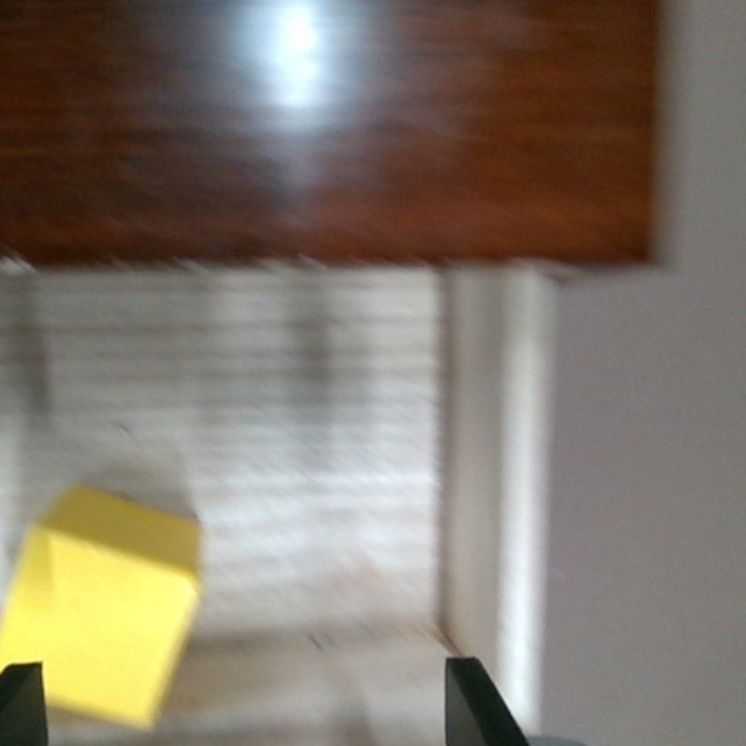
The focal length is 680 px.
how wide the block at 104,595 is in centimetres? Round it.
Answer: 5 cm.
